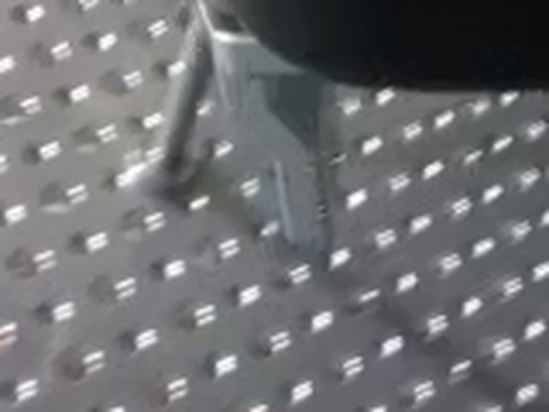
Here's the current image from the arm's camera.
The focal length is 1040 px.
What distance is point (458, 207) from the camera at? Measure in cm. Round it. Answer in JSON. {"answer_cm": 30}
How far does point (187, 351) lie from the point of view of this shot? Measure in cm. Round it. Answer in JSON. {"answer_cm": 26}
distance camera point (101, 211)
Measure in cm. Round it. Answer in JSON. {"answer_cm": 28}
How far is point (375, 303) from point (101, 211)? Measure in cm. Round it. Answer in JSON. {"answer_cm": 7}
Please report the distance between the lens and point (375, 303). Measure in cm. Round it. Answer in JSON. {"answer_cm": 28}
